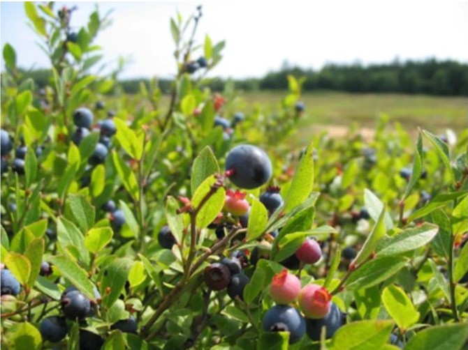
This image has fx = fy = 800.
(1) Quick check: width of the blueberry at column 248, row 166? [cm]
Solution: 1.0
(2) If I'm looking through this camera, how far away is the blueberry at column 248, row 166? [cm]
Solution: 18.0
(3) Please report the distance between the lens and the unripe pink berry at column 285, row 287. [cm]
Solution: 16.7
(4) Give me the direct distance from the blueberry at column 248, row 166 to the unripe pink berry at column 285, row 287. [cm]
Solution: 2.9
